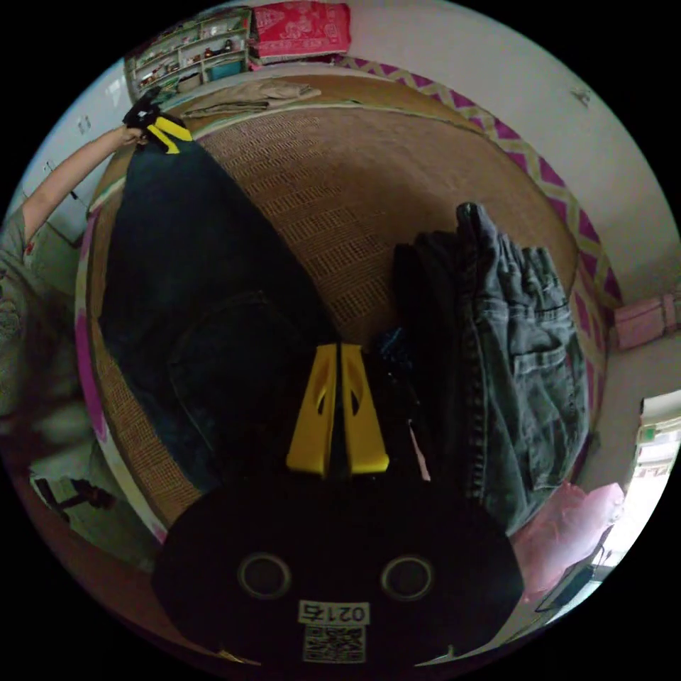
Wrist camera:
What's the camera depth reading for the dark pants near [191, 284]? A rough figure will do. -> 8 in
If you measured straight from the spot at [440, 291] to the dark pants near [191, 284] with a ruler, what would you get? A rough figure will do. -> 10 in
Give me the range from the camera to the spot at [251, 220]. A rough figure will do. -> 9 in
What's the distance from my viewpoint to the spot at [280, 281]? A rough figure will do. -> 8 in
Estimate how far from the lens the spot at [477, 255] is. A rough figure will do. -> 5 in
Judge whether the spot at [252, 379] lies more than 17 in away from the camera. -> Nope
